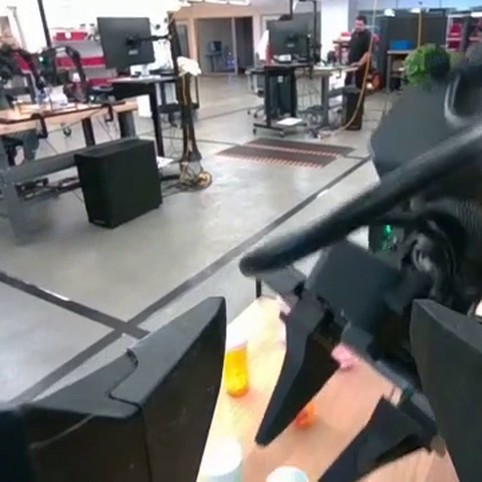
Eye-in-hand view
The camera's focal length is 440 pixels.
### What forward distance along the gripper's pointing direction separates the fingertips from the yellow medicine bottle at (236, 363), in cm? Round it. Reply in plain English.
23 centimetres forward.

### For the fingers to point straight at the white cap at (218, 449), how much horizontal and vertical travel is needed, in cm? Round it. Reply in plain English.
Move the gripper 5 centimetres to the left and 16 centimetres down.

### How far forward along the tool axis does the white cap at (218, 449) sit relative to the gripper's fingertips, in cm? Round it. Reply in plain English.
Around 12 centimetres forward.

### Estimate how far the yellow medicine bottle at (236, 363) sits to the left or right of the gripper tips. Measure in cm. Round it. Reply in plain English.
6 centimetres to the left, roughly.

